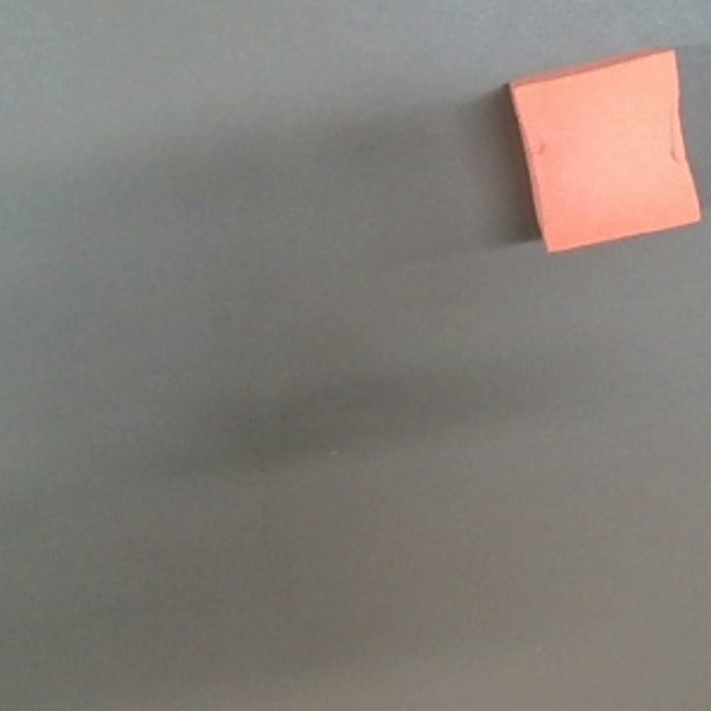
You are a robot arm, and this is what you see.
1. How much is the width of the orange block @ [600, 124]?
For the orange block @ [600, 124], the width is 0.058 m.
